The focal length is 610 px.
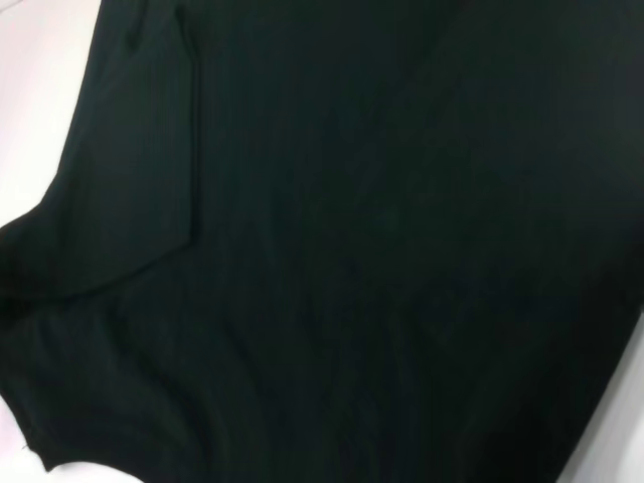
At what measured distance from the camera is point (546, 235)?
0.219 metres

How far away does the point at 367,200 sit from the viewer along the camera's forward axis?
10.77 inches

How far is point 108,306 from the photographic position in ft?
1.257

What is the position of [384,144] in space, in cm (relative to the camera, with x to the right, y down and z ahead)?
(2.6, -4.5, 27.7)

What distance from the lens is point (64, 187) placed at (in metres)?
0.447

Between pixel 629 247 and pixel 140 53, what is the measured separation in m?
0.362

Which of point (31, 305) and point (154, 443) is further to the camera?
point (31, 305)

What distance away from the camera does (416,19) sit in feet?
0.938

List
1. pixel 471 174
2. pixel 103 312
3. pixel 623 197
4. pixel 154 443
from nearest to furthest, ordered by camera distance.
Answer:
pixel 623 197 → pixel 471 174 → pixel 154 443 → pixel 103 312

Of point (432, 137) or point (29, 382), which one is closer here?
point (432, 137)

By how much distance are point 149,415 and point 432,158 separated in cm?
20.0

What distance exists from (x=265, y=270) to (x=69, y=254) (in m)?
0.193

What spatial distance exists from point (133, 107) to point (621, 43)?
317 mm

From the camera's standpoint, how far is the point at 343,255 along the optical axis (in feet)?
0.896

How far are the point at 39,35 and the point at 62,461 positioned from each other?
41.9 centimetres

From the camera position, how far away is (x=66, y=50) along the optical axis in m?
0.544

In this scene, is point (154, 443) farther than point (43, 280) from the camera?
No

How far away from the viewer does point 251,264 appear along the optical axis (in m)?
0.309

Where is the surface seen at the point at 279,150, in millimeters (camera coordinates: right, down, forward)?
(-26, -49, 320)

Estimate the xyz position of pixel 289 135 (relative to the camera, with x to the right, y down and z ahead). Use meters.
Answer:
(-0.020, -0.057, 0.318)

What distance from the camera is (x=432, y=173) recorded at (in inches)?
10.07

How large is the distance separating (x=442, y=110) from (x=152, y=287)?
19.9 cm

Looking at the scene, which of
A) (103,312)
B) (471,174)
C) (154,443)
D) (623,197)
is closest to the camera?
(623,197)
